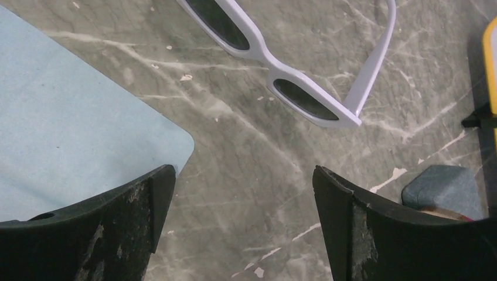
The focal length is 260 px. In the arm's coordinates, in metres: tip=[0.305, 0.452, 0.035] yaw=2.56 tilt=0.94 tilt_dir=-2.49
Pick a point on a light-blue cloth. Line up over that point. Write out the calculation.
Light-blue cloth: at (87, 139)
Going straight down, the gripper lands at: (229, 166)
Error right in the image ~ -0.081 m
Error up in the image ~ 0.018 m
Image right, in the arm's axes = (cos(yaw), sin(yaw)) = (cos(2.56), sin(2.56)) = (-0.836, 0.549)
Image up, in the arm's axes = (-sin(yaw), cos(yaw)) = (-0.549, -0.836)
Move = error right * image right + error up * image up = -0.081 * (-0.836, 0.549) + 0.018 * (-0.549, -0.836) = (0.058, -0.060) m
Goal = tip + move = (0.305, 0.452) + (0.058, -0.060) = (0.363, 0.392) m
Distance to move = sqrt(0.058**2 + (-0.060)**2) = 0.083 m
Already lined up (within 0.02 m)? 0.083 >= 0.02, so no
